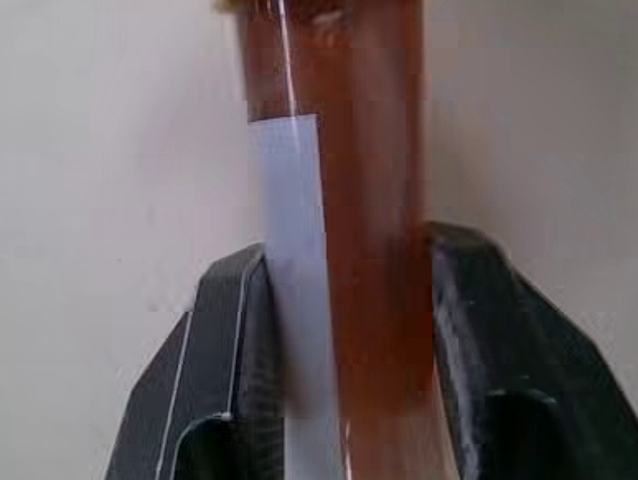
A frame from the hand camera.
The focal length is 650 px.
the point at [449, 334] camera depth (inches) ... 3.1
the point at [637, 289]/the point at [266, 159] farther from lens ... point at [637, 289]
more distant of the point at [114, 71] / the point at [304, 439] ... point at [114, 71]
